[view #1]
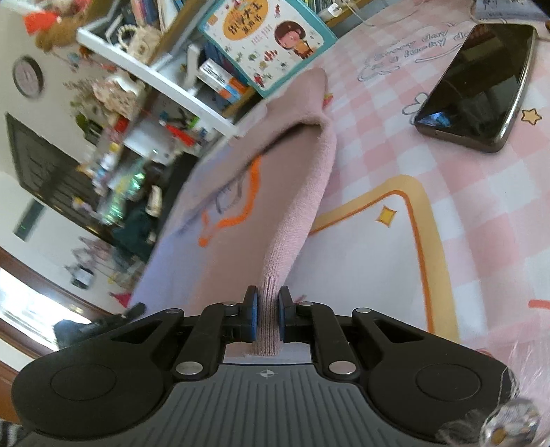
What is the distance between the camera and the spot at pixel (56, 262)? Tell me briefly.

Close to 191.9 cm.

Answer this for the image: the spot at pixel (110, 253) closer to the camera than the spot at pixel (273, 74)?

nope

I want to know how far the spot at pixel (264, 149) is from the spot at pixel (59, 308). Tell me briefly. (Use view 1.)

Best guess: 286.1 cm.

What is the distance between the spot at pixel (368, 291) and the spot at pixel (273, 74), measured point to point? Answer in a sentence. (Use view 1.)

They're about 58.1 cm apart.

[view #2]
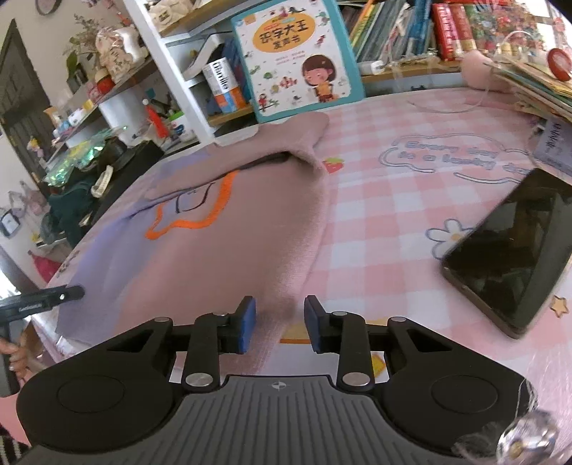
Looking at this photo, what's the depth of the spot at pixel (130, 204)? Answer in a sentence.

The camera is 52.8 cm from the spot at pixel (130, 204).

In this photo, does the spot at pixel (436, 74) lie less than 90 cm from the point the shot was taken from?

yep

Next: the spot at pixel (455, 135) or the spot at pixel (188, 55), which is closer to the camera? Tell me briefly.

The spot at pixel (455, 135), it seems.

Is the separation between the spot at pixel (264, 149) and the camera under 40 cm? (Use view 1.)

yep

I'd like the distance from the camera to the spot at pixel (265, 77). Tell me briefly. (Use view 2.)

51.1 cm, roughly.

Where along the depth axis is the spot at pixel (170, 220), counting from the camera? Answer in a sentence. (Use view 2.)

The depth is 33.5 cm.

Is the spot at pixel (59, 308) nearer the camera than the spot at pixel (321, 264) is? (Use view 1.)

nope

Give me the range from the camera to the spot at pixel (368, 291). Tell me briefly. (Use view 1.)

Around 13.9 cm.

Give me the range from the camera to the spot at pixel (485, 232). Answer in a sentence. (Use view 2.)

That's 14.0 cm.

